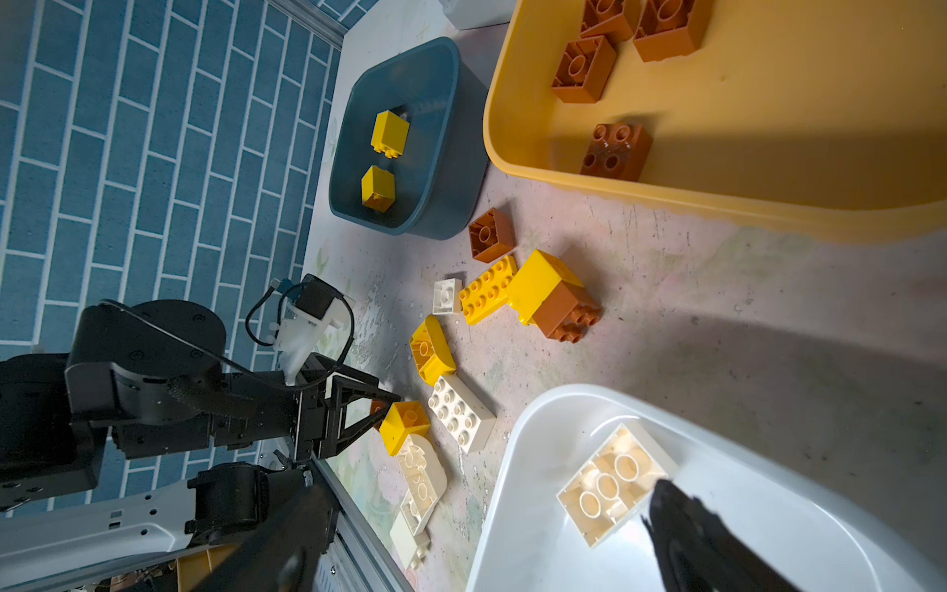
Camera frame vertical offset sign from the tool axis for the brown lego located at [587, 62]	up
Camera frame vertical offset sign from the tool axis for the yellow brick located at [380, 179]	up
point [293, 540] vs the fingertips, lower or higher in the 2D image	lower
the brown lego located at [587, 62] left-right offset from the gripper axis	right by 8 cm
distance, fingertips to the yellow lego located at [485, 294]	21 cm
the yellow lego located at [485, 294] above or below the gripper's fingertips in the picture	above
